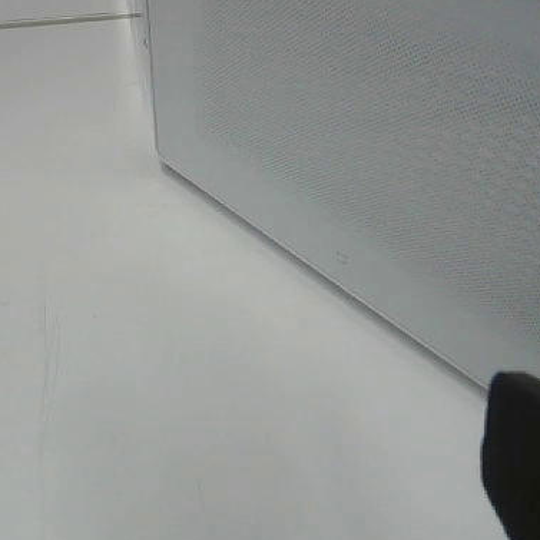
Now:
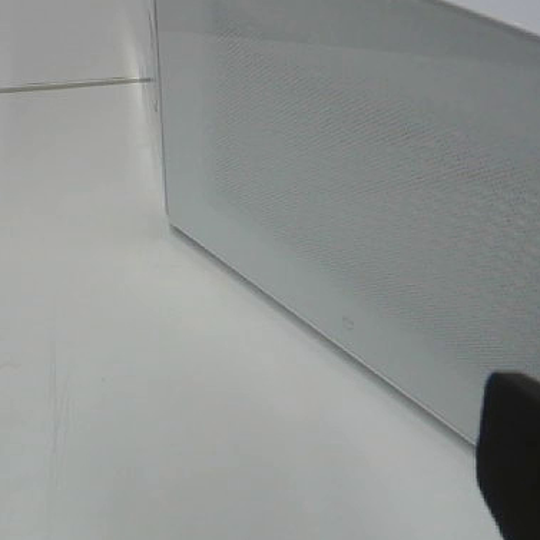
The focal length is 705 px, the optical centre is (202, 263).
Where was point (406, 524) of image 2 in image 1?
[396, 455]
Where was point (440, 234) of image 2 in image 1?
[435, 162]
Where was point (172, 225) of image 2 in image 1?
[163, 163]
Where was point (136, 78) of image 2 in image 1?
[125, 13]
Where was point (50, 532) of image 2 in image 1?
[43, 466]
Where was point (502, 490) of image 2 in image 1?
on the gripper
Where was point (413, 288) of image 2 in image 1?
[406, 220]
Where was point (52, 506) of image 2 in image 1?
[44, 441]
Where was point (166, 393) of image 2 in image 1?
[158, 330]
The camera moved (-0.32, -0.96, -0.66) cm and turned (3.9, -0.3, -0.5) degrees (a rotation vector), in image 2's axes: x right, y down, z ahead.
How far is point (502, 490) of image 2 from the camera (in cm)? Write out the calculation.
In image 1: it moves with the camera, so can't triangulate
Depth by eye: about 11.5 cm
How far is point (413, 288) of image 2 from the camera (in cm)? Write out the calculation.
In image 1: (406, 220)
Lens distortion: small
Without the rotation = (406, 220) rotated by (-3.9, 0.3, 0.5) degrees = (410, 270)
Shift in y = 270 - 288 = -18 px
Pixels from centre = 270 - 263 = 7 px
Depth = (focal length * move down - pixels from centre * move ahead) / shift = (705 * (-0.96) - 7 * (-0.66)) / (-18) = (-676.8 - (-4.62)) / (-18) = -672.18 / (-18) = 37.3 cm
